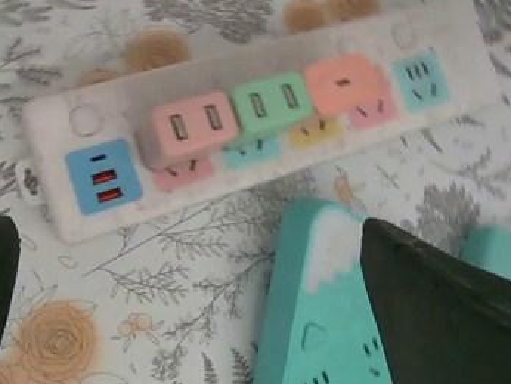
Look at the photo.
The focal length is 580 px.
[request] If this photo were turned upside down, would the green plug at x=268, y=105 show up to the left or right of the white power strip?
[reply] left
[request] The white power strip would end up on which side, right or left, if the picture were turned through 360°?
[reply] left
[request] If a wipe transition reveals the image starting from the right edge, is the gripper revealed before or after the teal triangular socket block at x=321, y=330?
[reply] after
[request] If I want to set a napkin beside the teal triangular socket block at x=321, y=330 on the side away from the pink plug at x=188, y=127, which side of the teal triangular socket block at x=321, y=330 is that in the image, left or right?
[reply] right
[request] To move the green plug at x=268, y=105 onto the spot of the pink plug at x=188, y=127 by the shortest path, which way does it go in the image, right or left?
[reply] left
